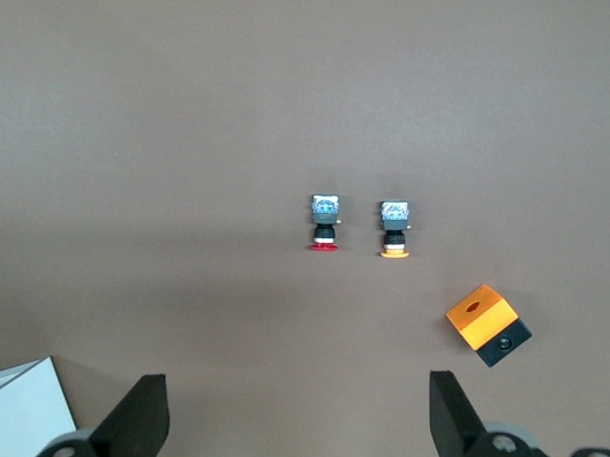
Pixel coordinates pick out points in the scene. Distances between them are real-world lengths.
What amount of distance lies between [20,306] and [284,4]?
1.896 ft

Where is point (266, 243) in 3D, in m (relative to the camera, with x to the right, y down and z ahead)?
(-0.053, 0.021, 0.640)

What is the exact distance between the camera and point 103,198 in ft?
2.121

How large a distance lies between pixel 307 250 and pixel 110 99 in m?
0.346

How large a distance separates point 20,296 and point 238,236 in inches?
13.24

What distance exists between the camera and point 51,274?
0.666 metres

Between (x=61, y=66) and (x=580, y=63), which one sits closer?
(x=580, y=63)

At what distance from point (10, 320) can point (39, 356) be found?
0.221ft

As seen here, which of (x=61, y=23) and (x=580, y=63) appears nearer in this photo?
(x=580, y=63)

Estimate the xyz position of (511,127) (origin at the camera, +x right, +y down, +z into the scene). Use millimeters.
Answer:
(284, -140, 595)

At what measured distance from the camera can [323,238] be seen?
0.604 m

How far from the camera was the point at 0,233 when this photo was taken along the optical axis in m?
0.663

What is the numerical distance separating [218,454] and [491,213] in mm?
541

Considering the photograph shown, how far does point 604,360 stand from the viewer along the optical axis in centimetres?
63.0

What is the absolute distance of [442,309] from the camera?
637mm

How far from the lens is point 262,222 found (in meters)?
0.637

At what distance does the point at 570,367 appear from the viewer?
0.635 m

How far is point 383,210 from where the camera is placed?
599mm

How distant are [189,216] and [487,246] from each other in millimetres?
424

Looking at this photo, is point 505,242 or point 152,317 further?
point 152,317

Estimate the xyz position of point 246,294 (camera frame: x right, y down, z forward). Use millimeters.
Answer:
(-84, 95, 652)
